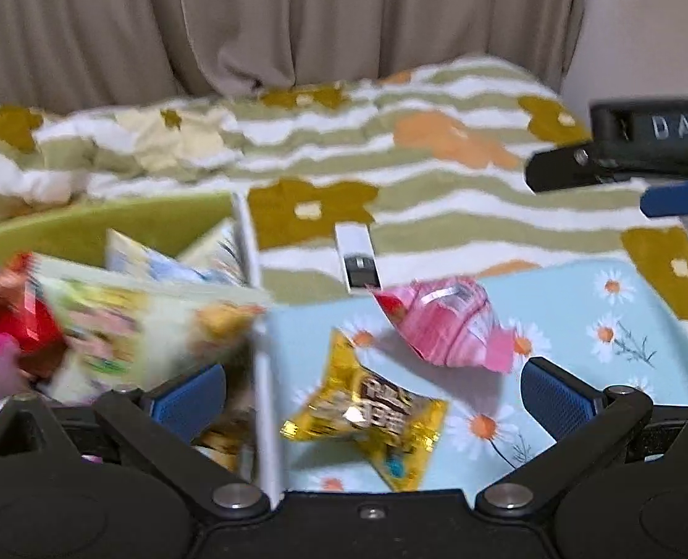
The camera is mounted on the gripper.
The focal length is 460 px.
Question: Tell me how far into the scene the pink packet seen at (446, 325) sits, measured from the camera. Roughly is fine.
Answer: approximately 0.34 meters

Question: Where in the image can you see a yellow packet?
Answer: (371, 417)

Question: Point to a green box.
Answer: (88, 226)

